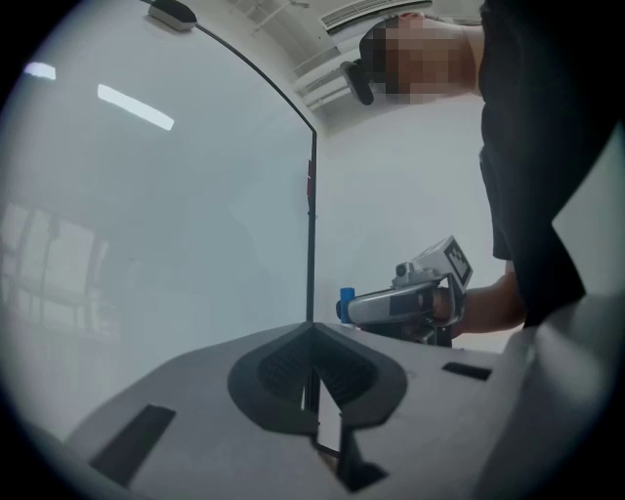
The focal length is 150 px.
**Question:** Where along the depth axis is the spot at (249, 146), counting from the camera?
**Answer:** 20.5 cm.

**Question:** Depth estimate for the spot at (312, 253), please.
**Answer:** 30.0 cm.

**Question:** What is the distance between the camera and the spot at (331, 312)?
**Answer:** 79.2 cm.

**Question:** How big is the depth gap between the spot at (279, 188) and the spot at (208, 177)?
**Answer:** 10.4 cm.

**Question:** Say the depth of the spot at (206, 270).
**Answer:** 14.5 cm.

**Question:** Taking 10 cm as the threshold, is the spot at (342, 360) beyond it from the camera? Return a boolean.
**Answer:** False

